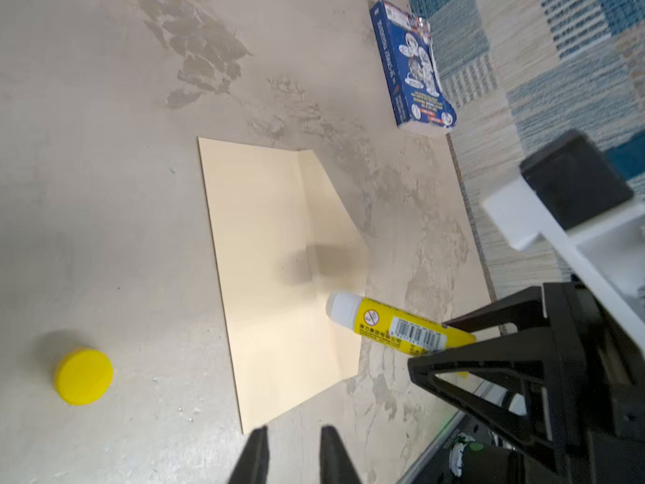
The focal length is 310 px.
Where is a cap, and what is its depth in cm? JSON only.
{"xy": [83, 376], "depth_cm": 16.1}
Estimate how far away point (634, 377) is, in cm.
11.9
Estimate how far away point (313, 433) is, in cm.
26.9
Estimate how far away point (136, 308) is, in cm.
20.5
